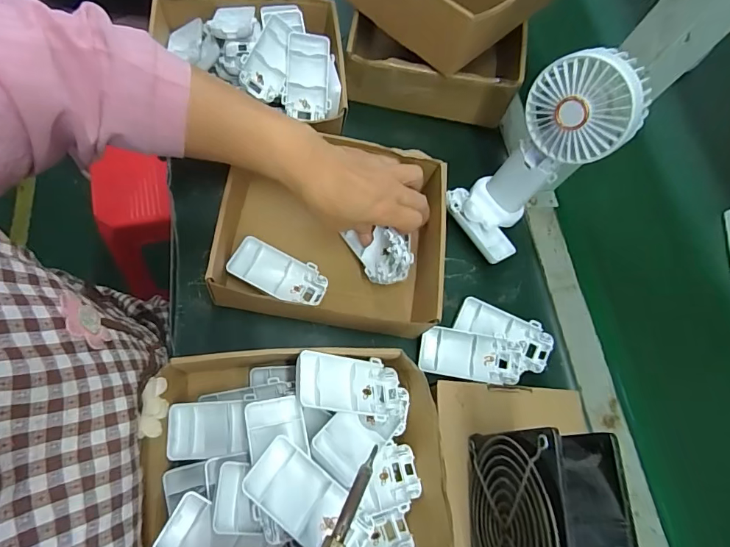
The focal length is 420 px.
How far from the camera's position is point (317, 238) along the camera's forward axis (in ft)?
1.52

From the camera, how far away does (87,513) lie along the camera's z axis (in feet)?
0.71

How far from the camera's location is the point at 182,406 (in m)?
0.36

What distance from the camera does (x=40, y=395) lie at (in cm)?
20.6

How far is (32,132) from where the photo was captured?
0.852ft

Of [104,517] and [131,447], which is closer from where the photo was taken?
[104,517]

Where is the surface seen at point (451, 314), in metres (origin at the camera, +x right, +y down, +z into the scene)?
(0.089, 0.043, 0.463)

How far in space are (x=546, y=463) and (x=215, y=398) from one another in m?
0.26

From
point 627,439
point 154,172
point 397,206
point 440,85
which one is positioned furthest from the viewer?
point 154,172

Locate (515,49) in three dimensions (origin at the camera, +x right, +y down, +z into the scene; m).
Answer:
(0.196, -0.298, 0.592)

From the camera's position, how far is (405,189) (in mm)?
411

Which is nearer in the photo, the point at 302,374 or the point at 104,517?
the point at 104,517

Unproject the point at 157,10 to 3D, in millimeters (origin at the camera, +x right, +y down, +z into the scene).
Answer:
(-247, -313, 480)

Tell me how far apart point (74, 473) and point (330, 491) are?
166mm

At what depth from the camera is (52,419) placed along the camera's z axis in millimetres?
212

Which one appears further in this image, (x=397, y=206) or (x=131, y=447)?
(x=397, y=206)

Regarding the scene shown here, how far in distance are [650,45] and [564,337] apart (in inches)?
10.43

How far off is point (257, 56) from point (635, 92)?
0.34m

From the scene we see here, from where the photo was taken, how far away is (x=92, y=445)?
23.1cm

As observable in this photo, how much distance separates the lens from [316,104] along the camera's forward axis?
0.46m

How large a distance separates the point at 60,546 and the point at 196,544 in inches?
4.42

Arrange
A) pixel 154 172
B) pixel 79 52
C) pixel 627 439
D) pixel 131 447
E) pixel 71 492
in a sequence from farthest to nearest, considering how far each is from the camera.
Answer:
pixel 154 172, pixel 627 439, pixel 79 52, pixel 131 447, pixel 71 492

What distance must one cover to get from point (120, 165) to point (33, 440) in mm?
698
